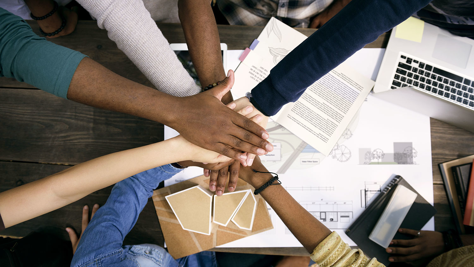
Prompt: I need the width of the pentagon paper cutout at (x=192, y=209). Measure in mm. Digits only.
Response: 95

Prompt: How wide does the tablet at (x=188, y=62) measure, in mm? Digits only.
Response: 124

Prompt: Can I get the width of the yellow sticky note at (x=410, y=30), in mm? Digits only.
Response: 71

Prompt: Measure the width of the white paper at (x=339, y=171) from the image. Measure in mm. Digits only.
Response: 641

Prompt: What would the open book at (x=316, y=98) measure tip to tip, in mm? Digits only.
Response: 300

